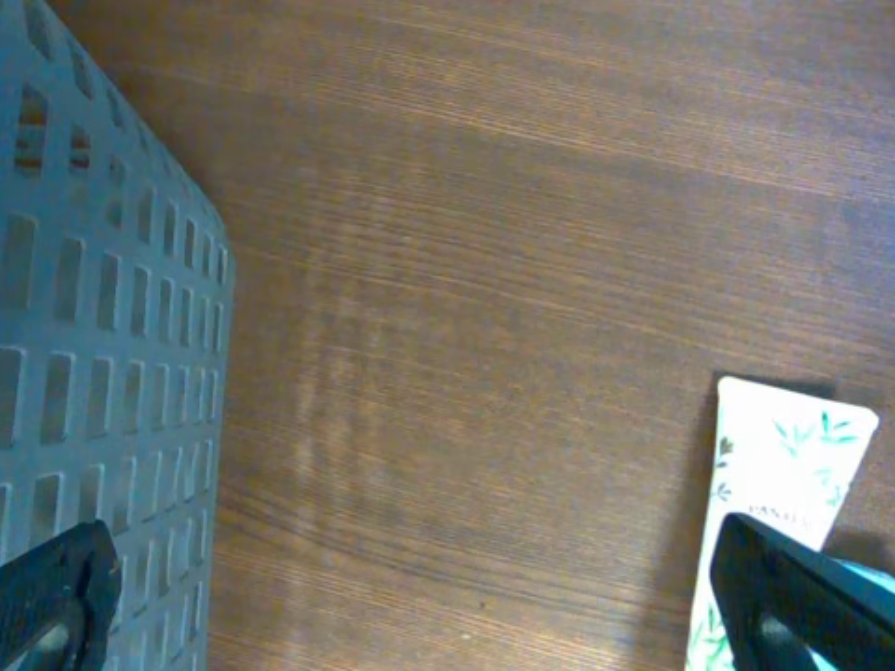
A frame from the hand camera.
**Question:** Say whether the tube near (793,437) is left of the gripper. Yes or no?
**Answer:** no

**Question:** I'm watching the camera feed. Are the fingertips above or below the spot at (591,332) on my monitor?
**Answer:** In the image, the fingertips are below the spot at (591,332).

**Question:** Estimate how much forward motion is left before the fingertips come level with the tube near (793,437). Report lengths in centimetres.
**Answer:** The fingertips would come level with the tube near (793,437) after a forward move of 20.3cm.

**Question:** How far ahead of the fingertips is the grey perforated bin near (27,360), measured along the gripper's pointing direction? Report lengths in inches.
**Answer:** Along the tool axis, the grey perforated bin near (27,360) sits beyond the tool tip by 2.9in.

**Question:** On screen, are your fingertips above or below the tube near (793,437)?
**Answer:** The fingertips appear below the tube near (793,437) in the picture.

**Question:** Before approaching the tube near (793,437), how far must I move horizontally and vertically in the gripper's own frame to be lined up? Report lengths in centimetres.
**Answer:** To center the tube near (793,437) on the tool axis, the gripper moves 20.5cm to the right and 12.3cm down.

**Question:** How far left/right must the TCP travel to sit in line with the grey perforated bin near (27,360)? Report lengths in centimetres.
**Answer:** Measured left/right from the fingertips, the grey perforated bin near (27,360) sits 10.8cm to the left.

